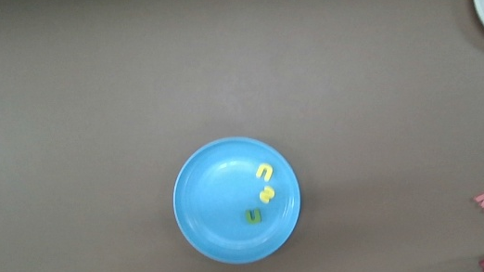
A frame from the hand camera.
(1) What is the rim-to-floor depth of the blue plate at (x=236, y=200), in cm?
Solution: 1.8
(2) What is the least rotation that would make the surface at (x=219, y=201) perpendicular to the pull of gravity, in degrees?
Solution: 1
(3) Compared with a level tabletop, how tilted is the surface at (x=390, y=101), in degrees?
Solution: 0
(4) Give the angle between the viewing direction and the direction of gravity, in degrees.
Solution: 3
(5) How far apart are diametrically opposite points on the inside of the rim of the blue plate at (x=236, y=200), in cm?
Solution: 18.6
